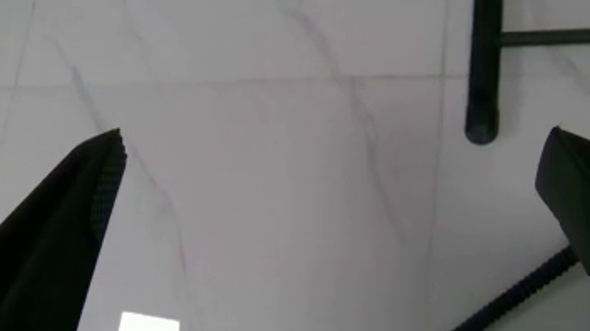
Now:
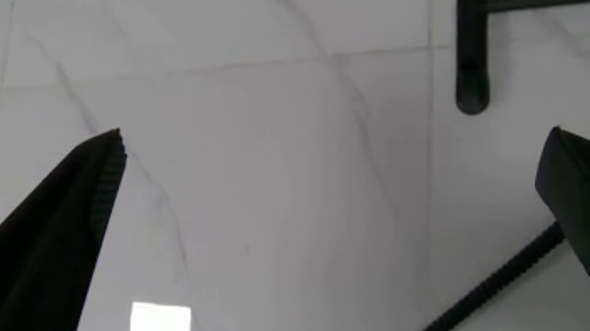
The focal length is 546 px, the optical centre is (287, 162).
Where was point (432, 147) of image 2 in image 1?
[439, 174]
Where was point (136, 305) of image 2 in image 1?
[125, 315]
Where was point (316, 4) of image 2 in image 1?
[333, 26]
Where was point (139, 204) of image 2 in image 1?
[143, 211]
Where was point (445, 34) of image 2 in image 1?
[458, 64]
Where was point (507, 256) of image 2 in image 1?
[507, 287]
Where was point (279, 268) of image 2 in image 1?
[279, 284]
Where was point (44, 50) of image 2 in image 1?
[60, 53]
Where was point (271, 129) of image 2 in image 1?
[280, 145]
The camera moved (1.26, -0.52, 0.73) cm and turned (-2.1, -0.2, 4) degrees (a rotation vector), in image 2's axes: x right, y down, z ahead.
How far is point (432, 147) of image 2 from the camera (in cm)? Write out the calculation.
Same point in image 1: (439, 174)
Lens distortion: small
Without the rotation = (439, 174) rotated by (2.1, 0.2, -4) degrees = (441, 143)
Shift in x = 441 - 432 = 9 px, too small to triangulate
Depth ≈ 68.8 cm
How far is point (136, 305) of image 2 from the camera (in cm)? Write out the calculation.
Same point in image 1: (125, 315)
Lens distortion: small
Without the rotation = (125, 315) rotated by (2.1, 0.2, -4) degrees = (139, 304)
Shift in x = 139 - 136 = 3 px, too small to triangulate
Depth ≈ 81.2 cm
